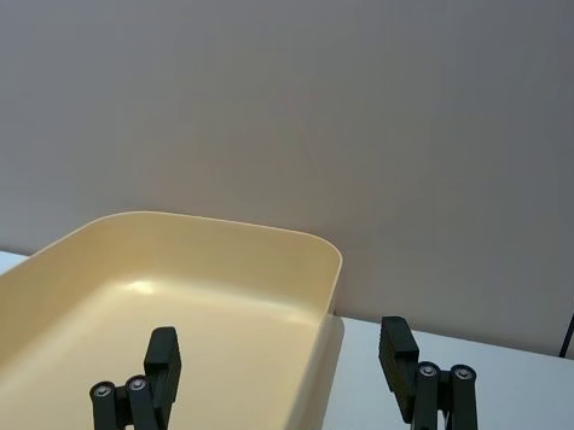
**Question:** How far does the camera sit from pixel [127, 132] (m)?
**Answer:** I'd estimate 0.452 m.

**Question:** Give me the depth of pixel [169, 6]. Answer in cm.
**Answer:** Maybe 39.4 cm.

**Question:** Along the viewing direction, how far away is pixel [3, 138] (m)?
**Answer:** Maybe 0.495 m.

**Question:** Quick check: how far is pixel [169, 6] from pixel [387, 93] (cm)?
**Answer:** That's roughly 19.1 cm.

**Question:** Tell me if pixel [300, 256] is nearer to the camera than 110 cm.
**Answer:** yes

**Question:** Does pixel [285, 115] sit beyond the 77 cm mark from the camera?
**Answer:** no

